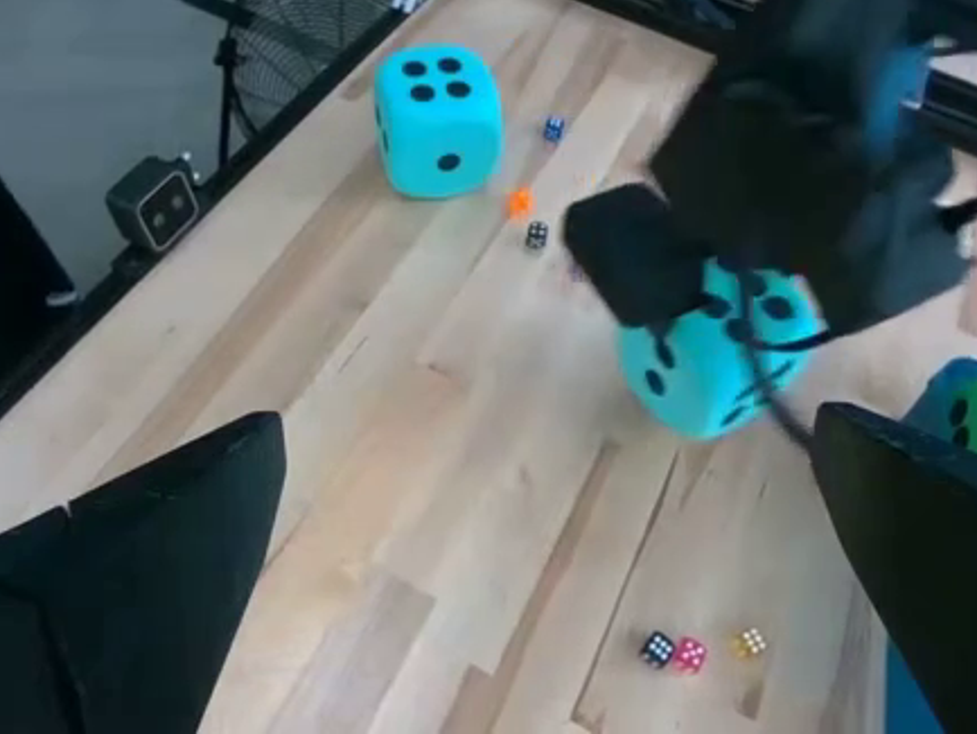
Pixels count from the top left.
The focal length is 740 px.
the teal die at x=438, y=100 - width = 3 inches
